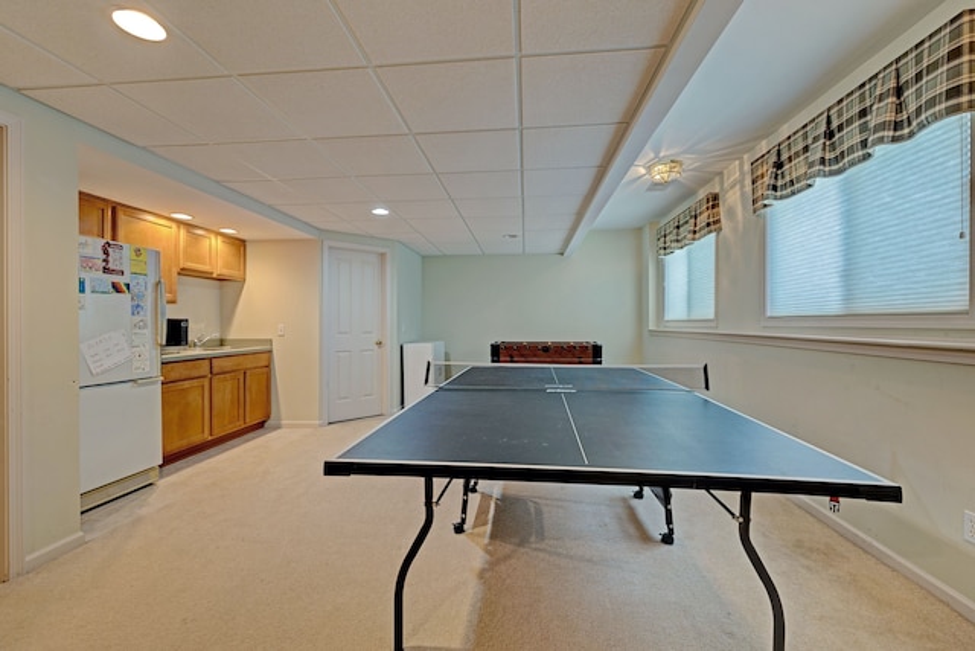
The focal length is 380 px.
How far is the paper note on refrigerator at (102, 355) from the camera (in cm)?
231.2
